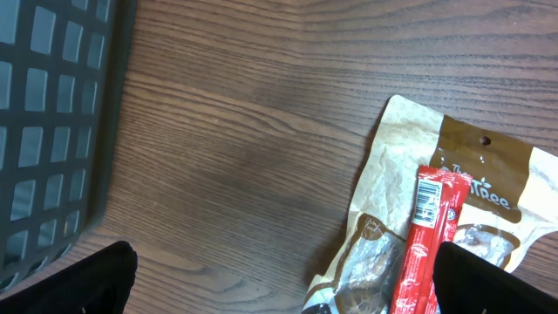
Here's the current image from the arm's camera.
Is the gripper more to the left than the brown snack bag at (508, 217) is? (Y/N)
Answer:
Y
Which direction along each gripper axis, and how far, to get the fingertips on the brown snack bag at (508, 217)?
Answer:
right by 0.168 m / down by 0.057 m / forward by 0.095 m
